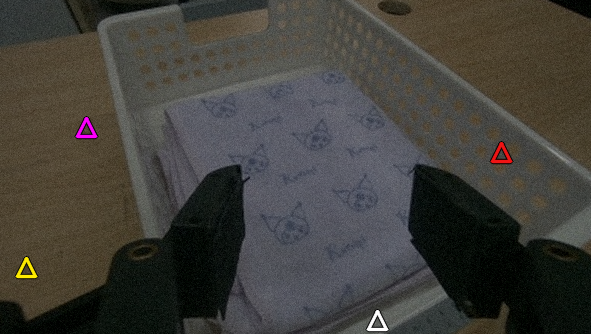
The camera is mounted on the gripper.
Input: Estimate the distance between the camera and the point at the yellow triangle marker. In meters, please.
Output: 0.206 m.
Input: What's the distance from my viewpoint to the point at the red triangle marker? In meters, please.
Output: 0.205 m.
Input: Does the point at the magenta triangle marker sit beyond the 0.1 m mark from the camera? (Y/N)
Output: Y.
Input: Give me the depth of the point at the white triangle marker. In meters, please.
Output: 0.193 m.
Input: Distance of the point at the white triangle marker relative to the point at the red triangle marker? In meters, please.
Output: 0.128 m.
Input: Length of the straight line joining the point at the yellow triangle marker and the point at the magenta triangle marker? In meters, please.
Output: 0.132 m.
